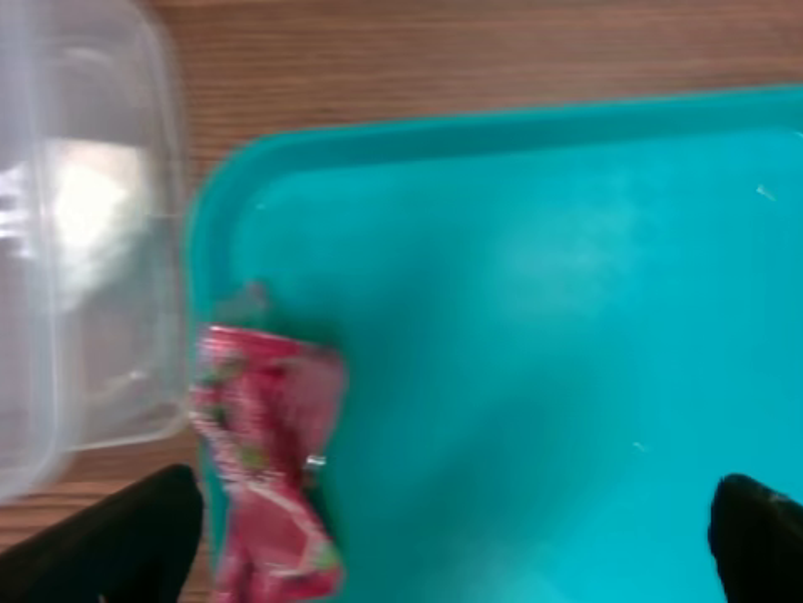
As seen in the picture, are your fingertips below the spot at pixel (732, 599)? No.
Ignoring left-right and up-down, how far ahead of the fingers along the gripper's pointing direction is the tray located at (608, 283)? Around 15 cm to go.
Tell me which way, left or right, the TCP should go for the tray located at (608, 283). The answer is right.
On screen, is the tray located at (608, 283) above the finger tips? Yes.
